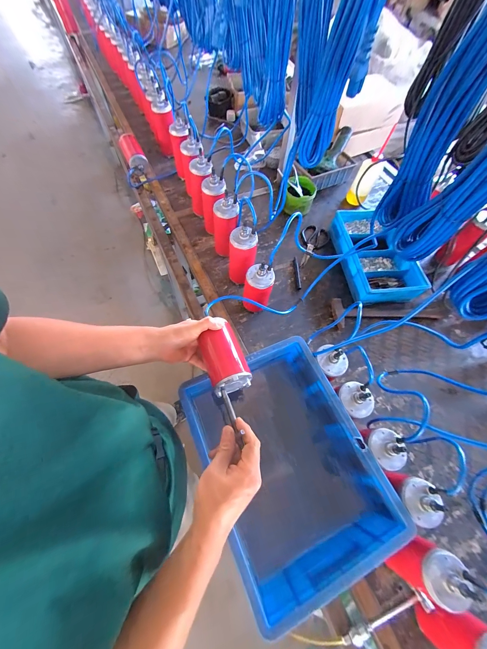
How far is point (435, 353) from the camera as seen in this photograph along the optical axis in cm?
69.3

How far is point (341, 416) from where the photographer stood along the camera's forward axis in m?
0.48

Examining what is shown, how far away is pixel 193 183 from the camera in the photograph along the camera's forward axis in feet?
3.18

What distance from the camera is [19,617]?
144 mm

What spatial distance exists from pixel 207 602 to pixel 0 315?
1397 mm

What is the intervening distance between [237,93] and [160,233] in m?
0.81

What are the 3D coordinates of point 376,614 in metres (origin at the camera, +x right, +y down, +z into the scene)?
(0.251, 0.548, 0.438)

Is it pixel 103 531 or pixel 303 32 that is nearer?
pixel 103 531

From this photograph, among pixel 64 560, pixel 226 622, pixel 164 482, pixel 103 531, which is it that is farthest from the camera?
pixel 226 622

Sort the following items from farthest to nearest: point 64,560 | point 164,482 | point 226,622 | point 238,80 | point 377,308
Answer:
point 238,80 > point 226,622 > point 377,308 > point 164,482 > point 64,560

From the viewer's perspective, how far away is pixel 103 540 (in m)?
0.22

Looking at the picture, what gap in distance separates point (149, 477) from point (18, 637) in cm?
19.7

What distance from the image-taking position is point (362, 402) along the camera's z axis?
483 mm

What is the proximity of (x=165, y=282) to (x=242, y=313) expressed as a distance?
3.615 feet

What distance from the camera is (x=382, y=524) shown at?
43.5 cm

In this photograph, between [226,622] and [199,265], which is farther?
[226,622]

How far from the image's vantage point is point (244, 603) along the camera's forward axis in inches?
37.80

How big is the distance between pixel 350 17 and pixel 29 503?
676 mm

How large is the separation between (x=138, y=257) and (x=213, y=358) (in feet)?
5.11

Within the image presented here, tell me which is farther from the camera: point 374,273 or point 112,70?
point 112,70

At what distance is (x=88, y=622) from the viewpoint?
0.607 ft

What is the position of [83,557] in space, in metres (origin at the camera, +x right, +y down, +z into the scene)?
(-0.136, 0.198, 0.193)

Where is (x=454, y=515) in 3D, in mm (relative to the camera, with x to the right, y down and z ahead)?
(469, 428, 526)
